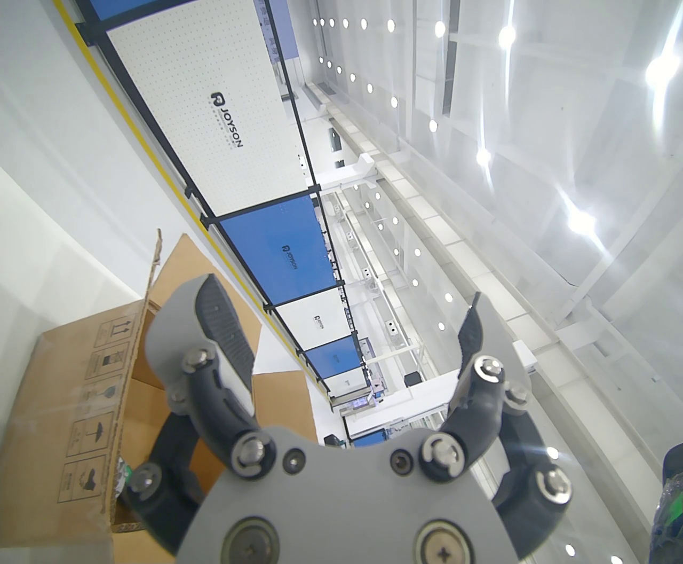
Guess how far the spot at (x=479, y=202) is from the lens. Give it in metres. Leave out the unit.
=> 5.44
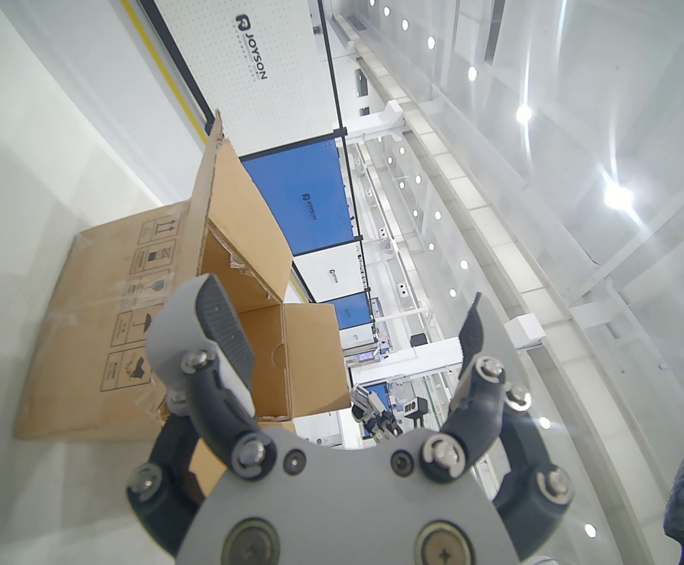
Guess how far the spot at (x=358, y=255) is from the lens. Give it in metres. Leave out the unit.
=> 3.60
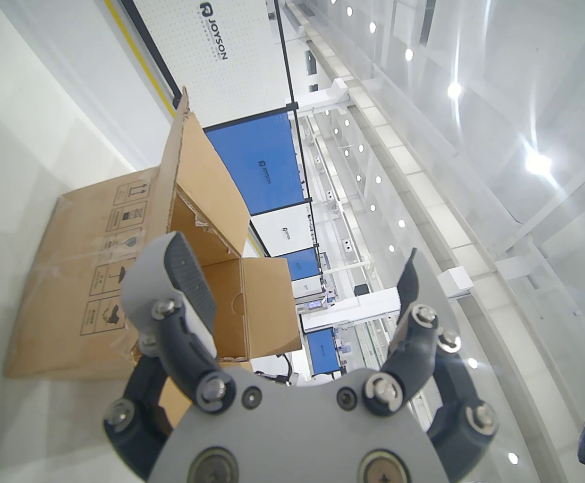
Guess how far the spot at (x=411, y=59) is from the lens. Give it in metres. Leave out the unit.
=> 4.89
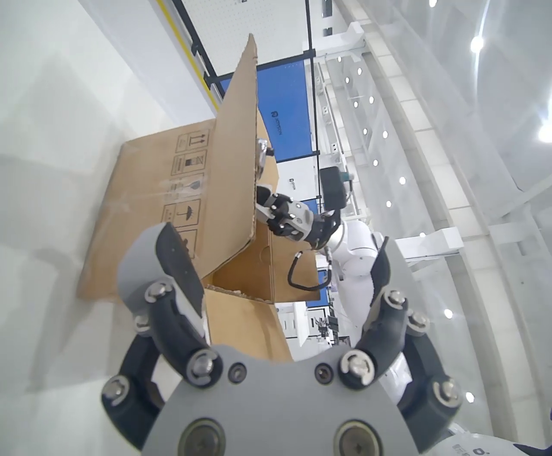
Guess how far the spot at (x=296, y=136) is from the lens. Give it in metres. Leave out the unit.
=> 2.86
